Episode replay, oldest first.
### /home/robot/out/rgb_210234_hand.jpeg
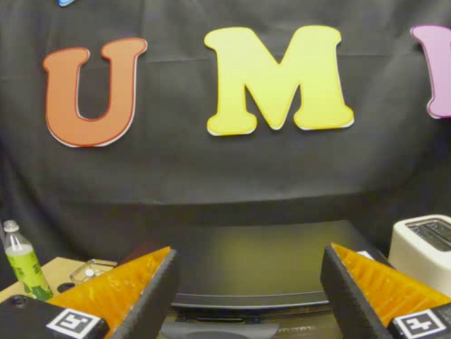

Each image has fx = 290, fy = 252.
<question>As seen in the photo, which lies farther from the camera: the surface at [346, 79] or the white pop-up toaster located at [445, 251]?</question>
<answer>The surface at [346, 79].</answer>
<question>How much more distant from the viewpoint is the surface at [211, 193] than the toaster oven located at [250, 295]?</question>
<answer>38.5 cm.</answer>
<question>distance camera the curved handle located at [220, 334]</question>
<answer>22.2 cm.</answer>
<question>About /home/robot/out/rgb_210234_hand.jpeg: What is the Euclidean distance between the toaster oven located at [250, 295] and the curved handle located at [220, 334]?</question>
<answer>5.4 cm.</answer>
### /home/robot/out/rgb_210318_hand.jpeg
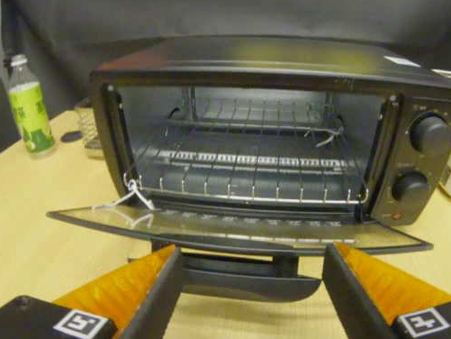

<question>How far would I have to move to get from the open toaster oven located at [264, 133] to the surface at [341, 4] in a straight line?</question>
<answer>38.3 cm.</answer>
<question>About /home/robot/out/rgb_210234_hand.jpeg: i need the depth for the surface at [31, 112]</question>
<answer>63.9 cm.</answer>
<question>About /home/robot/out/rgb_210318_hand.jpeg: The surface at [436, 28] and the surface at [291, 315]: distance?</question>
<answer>72.0 cm.</answer>
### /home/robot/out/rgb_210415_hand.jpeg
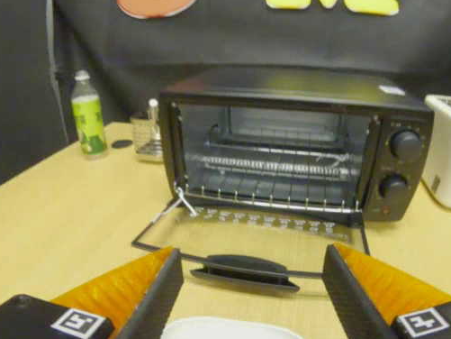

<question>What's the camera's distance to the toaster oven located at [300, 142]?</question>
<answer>53.0 cm.</answer>
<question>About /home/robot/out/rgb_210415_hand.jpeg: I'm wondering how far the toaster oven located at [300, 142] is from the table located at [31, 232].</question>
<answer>50.9 cm.</answer>
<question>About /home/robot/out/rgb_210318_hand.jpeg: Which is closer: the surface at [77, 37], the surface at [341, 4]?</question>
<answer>The surface at [341, 4].</answer>
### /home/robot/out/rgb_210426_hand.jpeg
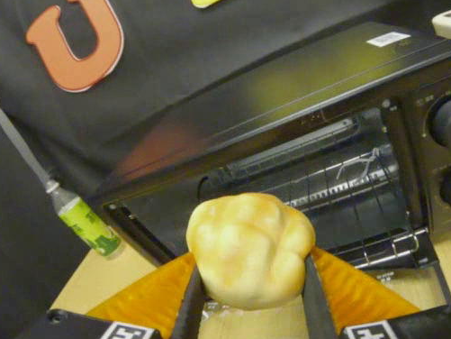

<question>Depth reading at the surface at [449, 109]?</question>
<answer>12.6 cm.</answer>
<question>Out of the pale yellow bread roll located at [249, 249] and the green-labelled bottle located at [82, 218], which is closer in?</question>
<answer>The pale yellow bread roll.</answer>
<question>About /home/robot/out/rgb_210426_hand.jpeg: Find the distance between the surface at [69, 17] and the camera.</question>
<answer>55.2 cm.</answer>
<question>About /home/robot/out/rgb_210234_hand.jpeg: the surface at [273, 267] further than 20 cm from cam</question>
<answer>Yes.</answer>
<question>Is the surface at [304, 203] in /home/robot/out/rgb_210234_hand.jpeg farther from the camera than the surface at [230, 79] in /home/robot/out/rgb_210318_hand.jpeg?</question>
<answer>Yes.</answer>
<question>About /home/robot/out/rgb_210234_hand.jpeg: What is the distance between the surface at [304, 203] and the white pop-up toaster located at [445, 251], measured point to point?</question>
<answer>35.0 cm.</answer>
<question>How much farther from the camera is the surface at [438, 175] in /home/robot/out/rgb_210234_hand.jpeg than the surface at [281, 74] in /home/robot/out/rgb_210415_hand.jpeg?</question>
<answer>14.6 cm.</answer>
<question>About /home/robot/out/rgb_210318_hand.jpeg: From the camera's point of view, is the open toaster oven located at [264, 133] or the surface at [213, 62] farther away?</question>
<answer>The open toaster oven located at [264, 133].</answer>
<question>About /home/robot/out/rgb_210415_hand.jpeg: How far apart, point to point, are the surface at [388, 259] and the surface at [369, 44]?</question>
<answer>58.4 cm.</answer>
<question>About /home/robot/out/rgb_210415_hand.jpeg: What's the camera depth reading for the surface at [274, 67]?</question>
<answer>67.1 cm.</answer>
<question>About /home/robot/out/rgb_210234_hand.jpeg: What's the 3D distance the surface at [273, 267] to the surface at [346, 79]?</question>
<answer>53.5 cm.</answer>
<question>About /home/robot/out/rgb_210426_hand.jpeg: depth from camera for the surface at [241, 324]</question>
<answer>26.0 cm.</answer>
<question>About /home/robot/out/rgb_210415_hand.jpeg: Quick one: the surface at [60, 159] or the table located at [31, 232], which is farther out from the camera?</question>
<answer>The surface at [60, 159].</answer>
